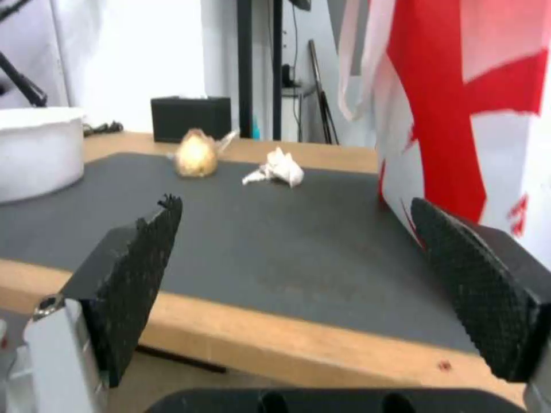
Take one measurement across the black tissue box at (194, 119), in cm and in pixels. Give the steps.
Physical size ≈ 23.0 cm
Edges: (152, 119), (231, 119)
Apparent size = 231 - 152 = 79 px
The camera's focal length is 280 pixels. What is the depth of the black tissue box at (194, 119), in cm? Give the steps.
Distance = focal length × physical size / apparent size = 280 × 23.0 / 79 = 81.5 cm
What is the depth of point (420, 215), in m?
0.121
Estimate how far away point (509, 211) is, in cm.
20.9
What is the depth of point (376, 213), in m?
0.430
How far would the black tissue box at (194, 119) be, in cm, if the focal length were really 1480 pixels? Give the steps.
Distance = focal length × physical size / apparent size = 1480 × 23.0 / 79 = 430.9 cm
